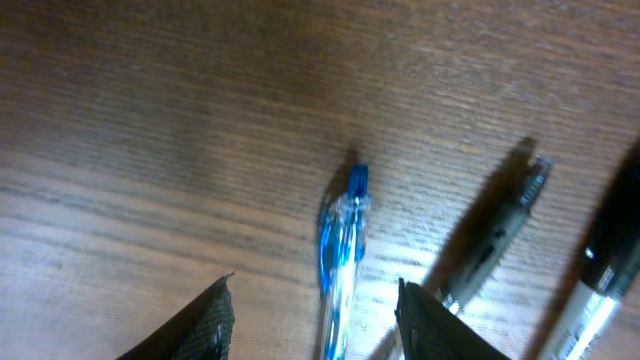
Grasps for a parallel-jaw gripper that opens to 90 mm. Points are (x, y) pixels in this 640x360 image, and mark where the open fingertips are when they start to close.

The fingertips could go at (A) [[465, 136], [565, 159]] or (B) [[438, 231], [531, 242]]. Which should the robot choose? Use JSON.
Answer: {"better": "B", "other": "misses"}

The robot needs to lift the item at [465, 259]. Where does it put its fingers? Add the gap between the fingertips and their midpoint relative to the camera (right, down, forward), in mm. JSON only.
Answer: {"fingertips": [[446, 221], [523, 253]], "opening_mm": 33, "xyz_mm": [61, 21, 116]}

